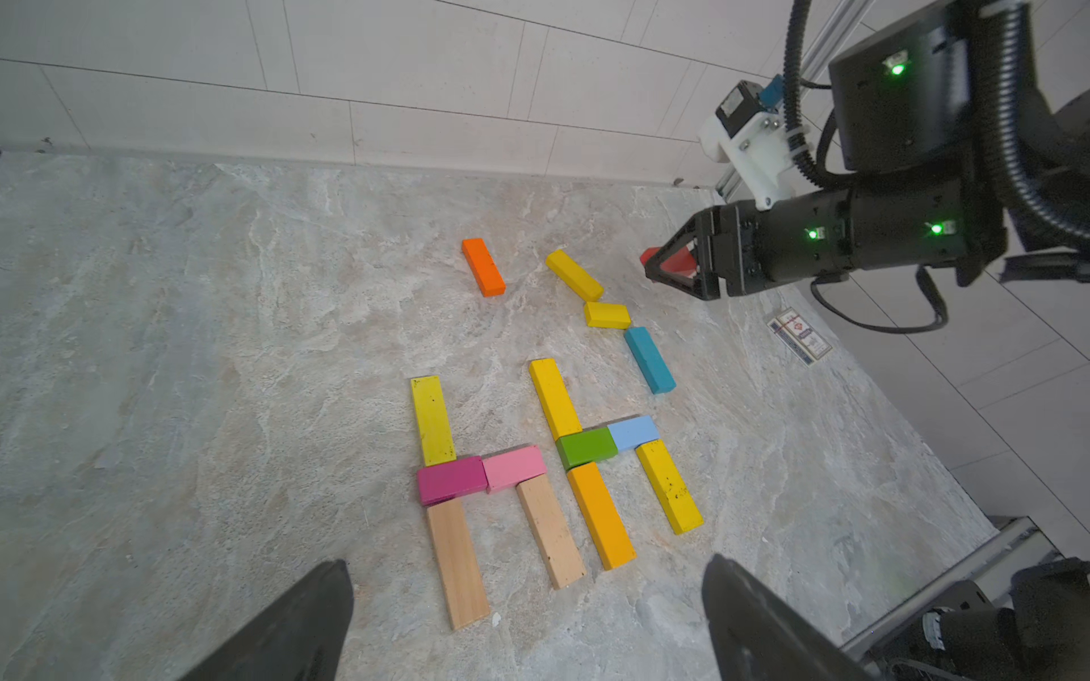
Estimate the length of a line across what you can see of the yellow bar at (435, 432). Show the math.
Actual span ≈ 8.2 cm
Edge pixels: (426, 377), (440, 462)
Span in the image = √((440 − 426)² + (462 − 377)²) = 86 px
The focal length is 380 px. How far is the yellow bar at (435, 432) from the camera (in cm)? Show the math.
Distance = focal length × actual span ÷ span in the image = 380 × 8.2 ÷ 86 = 36.2 cm
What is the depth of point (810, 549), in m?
0.41
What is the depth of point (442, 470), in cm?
34.0
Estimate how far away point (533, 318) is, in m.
0.48
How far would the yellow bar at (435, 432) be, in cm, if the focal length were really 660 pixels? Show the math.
Distance = focal length × actual span ÷ span in the image = 660 × 8.2 ÷ 86 = 62.9 cm
